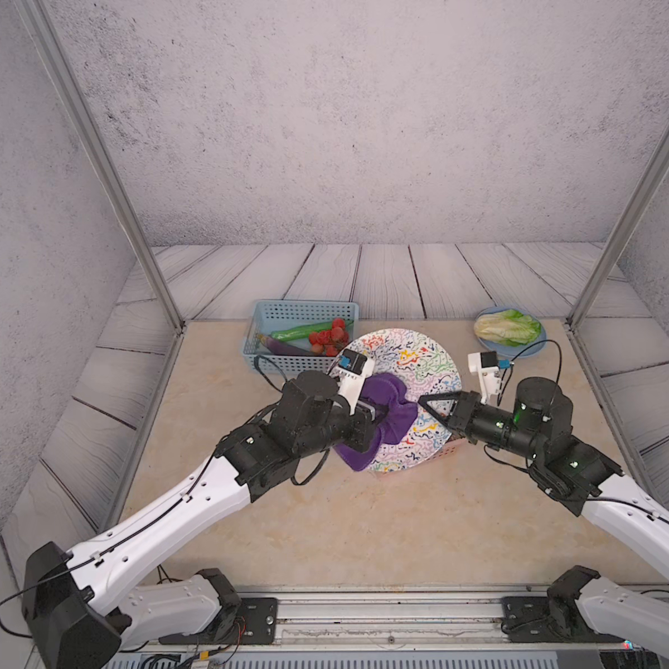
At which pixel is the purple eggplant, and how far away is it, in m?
(277, 345), 1.161 m
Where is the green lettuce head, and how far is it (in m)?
(514, 328), 1.131 m
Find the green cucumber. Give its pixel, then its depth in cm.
(336, 324), 116.9 cm
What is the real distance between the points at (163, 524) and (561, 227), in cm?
105.5
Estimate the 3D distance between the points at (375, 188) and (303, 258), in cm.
26.4
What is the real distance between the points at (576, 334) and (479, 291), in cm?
34.0
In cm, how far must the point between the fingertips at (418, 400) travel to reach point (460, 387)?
7.2
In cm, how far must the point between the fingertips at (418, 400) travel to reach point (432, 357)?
8.1
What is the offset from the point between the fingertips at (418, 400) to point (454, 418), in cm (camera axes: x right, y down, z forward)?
3.9, 1.7, -8.2
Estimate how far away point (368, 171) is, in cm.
94.4
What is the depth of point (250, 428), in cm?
54.9
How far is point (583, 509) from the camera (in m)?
0.529
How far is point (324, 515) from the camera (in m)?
0.872
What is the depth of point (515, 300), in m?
1.228
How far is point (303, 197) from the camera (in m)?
0.991
